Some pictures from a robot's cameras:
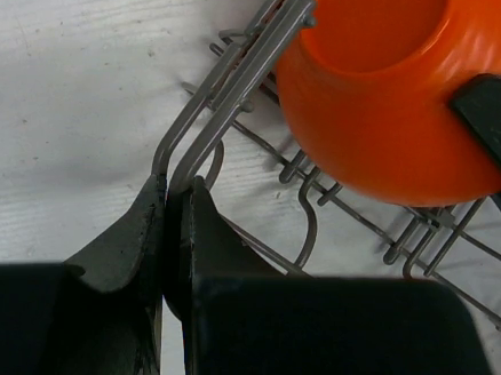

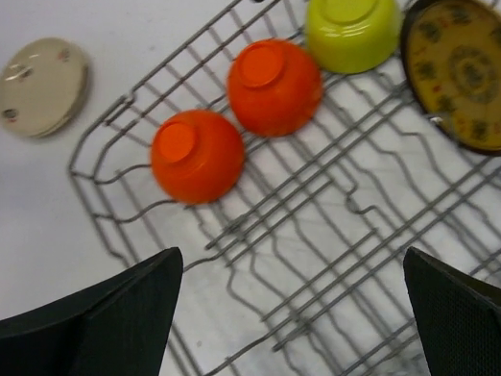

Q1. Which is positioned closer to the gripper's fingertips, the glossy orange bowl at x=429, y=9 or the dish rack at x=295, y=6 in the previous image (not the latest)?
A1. dish rack

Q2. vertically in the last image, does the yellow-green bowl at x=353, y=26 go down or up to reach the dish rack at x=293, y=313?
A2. down

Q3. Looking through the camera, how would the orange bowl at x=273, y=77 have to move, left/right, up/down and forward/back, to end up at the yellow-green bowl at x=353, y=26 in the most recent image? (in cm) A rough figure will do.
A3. 8 right, 5 up and 0 forward

